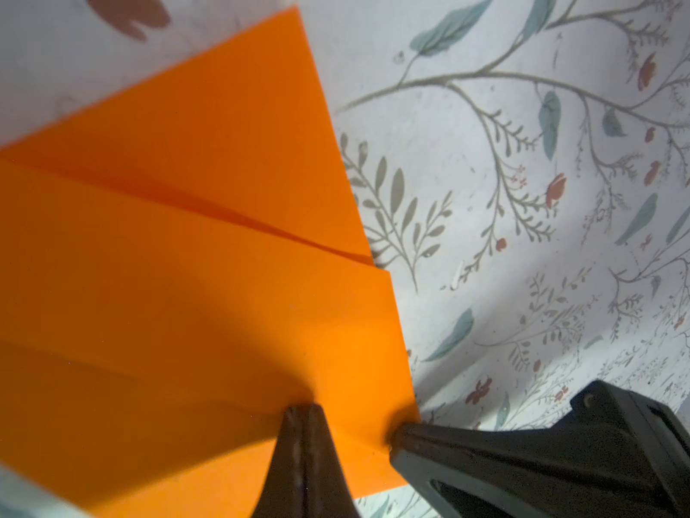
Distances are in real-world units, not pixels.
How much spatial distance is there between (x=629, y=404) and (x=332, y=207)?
148 mm

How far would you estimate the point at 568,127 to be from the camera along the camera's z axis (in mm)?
115

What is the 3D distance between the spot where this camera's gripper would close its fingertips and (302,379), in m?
0.016

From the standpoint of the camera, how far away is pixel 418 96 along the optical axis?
0.078m

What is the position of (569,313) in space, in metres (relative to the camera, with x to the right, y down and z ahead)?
(0.122, 0.028, 0.178)

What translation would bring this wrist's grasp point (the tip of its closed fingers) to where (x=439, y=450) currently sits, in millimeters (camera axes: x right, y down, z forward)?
(49, 18, 22)

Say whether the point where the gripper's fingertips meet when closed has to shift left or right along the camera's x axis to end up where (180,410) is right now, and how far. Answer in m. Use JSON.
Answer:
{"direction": "left", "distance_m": 0.029}

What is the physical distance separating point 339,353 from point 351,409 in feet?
0.091

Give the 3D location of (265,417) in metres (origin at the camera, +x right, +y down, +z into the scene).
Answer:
(-0.025, 0.045, 0.087)

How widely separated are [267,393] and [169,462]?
0.031m

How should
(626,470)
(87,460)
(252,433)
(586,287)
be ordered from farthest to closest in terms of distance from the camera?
(586,287) > (626,470) > (252,433) > (87,460)

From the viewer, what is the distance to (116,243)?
0.163 feet

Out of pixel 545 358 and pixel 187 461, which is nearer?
pixel 187 461

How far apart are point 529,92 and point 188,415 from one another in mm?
134

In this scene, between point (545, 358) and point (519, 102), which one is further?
point (545, 358)

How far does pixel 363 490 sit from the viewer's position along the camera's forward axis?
132 mm

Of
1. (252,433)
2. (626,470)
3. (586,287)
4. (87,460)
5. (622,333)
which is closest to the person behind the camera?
(87,460)

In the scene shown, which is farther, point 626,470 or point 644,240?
point 644,240

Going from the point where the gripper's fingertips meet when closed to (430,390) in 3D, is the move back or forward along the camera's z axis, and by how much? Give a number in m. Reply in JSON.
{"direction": "forward", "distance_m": 0.040}

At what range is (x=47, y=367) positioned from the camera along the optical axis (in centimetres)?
5.1

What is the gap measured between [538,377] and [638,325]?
0.394 ft

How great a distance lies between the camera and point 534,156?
4.38 inches

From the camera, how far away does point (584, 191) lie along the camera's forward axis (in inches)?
5.40

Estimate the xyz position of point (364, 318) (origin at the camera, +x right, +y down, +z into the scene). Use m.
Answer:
(0.005, 0.017, 0.092)

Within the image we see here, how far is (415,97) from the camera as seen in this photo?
7.7 cm

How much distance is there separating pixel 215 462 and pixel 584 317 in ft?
0.689

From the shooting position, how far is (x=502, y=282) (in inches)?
5.15
